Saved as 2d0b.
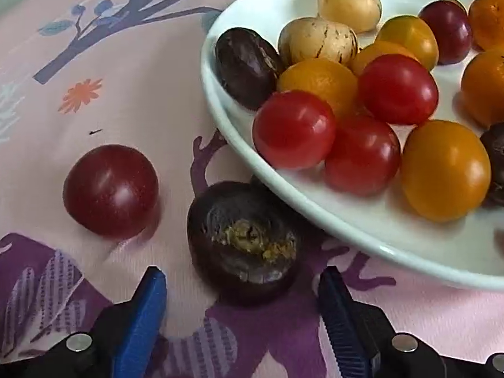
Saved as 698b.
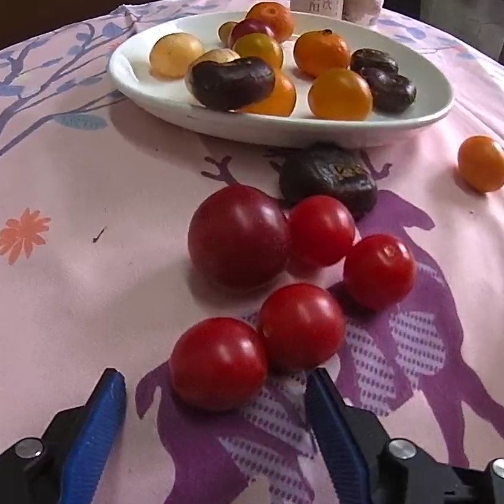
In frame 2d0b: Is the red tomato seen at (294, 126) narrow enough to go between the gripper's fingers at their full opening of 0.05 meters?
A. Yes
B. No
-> A. Yes
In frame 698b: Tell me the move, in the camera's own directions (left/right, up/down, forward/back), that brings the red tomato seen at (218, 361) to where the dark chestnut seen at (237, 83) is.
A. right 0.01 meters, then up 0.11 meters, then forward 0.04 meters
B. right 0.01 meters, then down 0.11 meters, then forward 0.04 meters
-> A. right 0.01 meters, then up 0.11 meters, then forward 0.04 meters
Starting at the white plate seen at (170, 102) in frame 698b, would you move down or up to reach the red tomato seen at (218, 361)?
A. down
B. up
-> A. down
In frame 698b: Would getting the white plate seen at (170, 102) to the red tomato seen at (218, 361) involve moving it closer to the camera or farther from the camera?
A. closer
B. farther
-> A. closer
